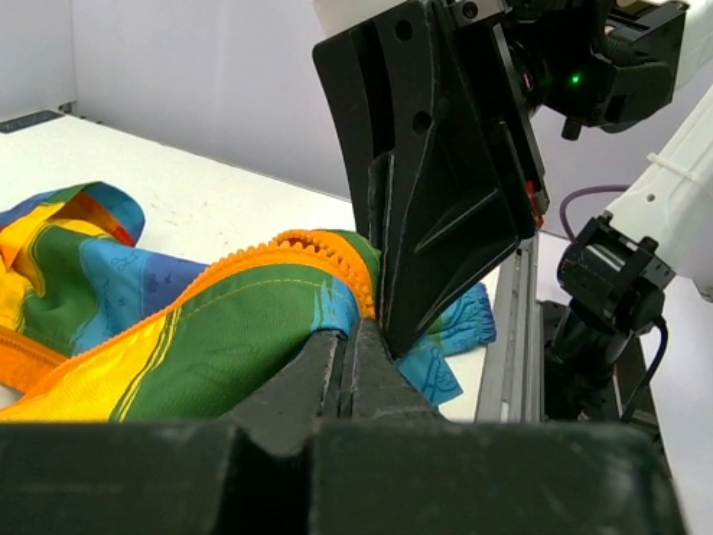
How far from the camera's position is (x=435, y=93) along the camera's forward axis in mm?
192

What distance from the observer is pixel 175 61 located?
2.726ft

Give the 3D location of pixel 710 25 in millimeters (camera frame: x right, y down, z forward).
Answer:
(209, -143, 324)

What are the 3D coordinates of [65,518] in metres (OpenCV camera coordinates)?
(-0.016, 0.014, 0.032)

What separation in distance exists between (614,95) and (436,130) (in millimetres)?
146

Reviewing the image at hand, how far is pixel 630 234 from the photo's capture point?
46.3 cm

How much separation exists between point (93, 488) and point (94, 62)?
3.209 ft

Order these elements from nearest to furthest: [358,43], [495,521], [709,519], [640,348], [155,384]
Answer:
[495,521]
[155,384]
[358,43]
[709,519]
[640,348]

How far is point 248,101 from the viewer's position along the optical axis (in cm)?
82.6

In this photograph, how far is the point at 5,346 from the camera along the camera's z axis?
39.4 centimetres

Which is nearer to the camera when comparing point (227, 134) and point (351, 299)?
point (351, 299)

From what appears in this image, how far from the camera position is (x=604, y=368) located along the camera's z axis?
1.726ft

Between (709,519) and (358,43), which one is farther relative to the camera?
(709,519)

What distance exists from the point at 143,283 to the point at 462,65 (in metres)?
0.298

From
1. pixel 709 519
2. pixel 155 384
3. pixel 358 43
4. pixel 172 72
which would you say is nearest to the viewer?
pixel 155 384

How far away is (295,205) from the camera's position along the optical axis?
73.9 centimetres

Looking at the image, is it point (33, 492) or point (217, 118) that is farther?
point (217, 118)

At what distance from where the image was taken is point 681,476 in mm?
474

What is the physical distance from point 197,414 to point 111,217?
447 mm

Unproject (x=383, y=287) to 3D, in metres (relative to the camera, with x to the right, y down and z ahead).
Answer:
(0.009, 0.006, 0.184)

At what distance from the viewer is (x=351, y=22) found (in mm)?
208

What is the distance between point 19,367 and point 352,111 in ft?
1.050

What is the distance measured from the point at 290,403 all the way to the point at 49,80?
0.927 meters
